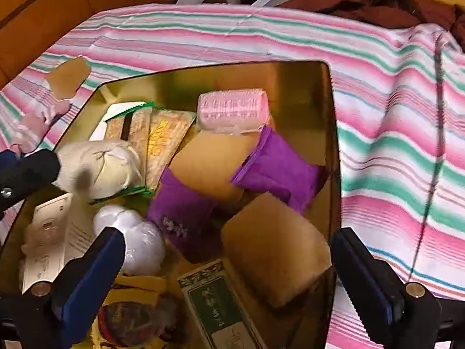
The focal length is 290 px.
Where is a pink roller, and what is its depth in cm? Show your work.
Pixel: (233, 107)
Opposite edges: (196, 114), (269, 109)
Apparent size = √((269 − 196)² + (114 − 109)²) = 73 px
Actual size ≈ 6.9 cm
Distance from the camera = focal length × actual size ÷ apparent size = 290 × 6.9 ÷ 73 = 27.4 cm
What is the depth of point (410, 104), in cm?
24.5
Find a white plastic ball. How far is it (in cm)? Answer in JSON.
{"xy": [132, 237], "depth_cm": 19.6}
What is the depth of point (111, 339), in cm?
12.5
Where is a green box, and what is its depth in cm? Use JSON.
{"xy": [224, 320], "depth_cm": 14.4}
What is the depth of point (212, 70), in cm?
29.3
